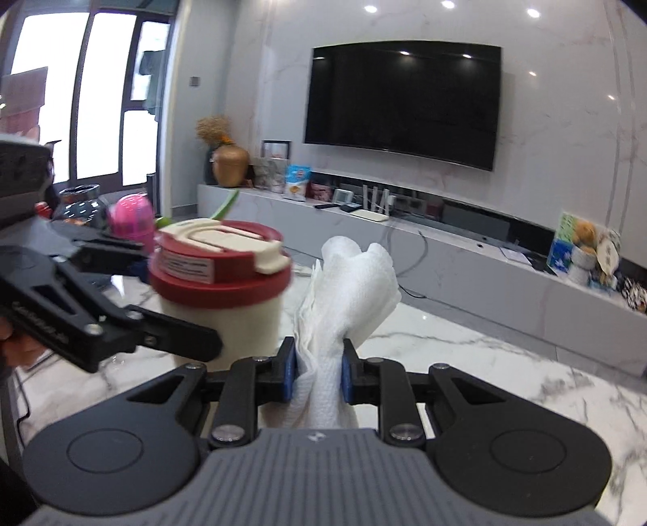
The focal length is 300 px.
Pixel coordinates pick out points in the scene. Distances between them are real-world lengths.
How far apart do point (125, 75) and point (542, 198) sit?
405.3cm

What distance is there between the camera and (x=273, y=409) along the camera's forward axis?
0.106 metres

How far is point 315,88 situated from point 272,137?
56.6 centimetres

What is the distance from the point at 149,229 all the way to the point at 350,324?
0.523 meters

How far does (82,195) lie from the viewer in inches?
14.06

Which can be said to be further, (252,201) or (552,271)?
(252,201)

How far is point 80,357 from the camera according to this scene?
9.0 cm

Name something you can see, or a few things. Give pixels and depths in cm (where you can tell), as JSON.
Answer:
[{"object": "pink lidded cup", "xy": [134, 220], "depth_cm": 47.5}, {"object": "dark glass vase", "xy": [81, 202]}]

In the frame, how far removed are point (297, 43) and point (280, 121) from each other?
646 millimetres

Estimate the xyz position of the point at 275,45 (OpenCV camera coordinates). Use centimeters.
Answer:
(-33.4, -180.0, 188.0)

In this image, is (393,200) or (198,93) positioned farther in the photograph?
(198,93)

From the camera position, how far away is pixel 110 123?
2.558m

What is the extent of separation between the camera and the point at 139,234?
488mm

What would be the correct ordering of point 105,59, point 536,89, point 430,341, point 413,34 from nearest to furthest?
point 430,341 → point 536,89 → point 413,34 → point 105,59

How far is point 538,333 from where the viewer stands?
112.5 centimetres

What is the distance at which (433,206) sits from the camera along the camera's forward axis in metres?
1.567

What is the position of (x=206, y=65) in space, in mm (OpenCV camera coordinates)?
(-1001, -1876, 2129)

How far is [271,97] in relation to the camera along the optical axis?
2.035m
